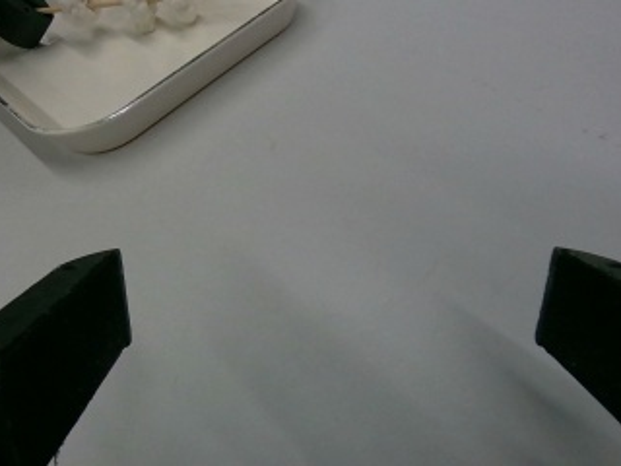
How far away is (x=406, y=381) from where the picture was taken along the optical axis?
11.0 centimetres

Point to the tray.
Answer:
(134,82)

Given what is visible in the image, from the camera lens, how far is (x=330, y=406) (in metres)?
0.108

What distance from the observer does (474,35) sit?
0.622 feet

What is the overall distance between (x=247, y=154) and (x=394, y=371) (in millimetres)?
97

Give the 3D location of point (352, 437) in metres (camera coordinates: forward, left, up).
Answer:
(0.104, -0.010, -0.050)

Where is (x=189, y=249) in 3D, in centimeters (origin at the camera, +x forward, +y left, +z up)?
(14.1, 4.1, -0.6)

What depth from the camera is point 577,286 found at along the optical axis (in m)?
0.080

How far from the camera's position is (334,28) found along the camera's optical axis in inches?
8.10

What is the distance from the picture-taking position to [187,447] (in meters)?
0.106

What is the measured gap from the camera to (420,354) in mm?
114

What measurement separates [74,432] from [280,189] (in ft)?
0.317

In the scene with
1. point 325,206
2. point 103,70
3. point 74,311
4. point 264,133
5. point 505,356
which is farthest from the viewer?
point 103,70

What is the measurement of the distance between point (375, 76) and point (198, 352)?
0.133 meters

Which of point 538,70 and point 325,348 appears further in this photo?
point 538,70

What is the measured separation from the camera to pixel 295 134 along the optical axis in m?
0.166

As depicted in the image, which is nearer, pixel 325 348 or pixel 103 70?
pixel 325 348

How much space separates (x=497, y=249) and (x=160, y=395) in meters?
0.106

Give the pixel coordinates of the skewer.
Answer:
[129,10]
